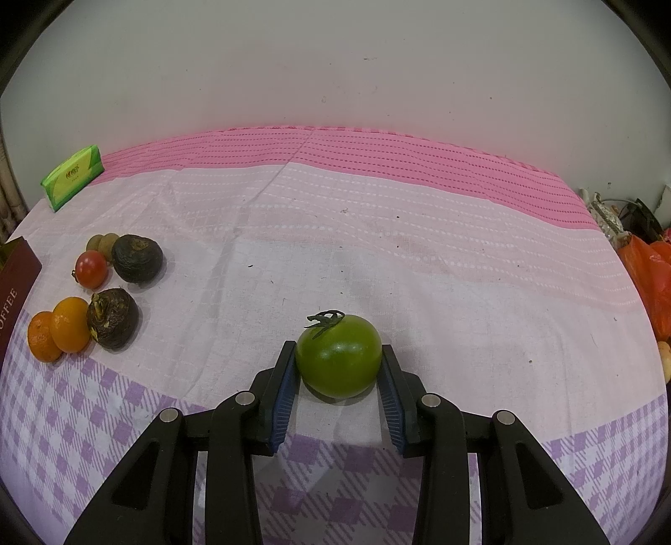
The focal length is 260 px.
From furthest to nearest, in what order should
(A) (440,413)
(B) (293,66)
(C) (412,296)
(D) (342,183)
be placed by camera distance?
1. (B) (293,66)
2. (D) (342,183)
3. (C) (412,296)
4. (A) (440,413)

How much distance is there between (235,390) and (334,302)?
7.2 centimetres

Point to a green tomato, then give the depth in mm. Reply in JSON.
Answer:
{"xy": [339, 362], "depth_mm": 96}

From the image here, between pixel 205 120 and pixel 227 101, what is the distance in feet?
0.188

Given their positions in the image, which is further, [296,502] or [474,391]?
[474,391]

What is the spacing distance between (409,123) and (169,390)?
42.3cm

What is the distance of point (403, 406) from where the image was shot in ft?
0.248

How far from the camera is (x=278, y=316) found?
13.8cm

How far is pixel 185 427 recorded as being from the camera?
6.4 centimetres

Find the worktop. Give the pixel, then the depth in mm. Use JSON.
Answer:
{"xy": [420, 260], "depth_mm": 173}

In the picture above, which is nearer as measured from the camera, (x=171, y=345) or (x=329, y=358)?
(x=329, y=358)

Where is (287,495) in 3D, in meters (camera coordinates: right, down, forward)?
(-0.021, 0.090, 0.081)

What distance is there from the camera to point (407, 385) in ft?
0.282

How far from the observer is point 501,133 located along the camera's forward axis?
303mm

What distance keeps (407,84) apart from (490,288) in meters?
0.319

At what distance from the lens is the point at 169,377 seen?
0.110 metres

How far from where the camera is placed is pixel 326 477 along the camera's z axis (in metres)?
0.088

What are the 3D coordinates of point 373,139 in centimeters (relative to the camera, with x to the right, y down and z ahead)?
(5.1, -20.0, 31.4)

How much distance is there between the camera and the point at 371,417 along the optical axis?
107 mm

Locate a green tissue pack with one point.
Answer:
[72,177]
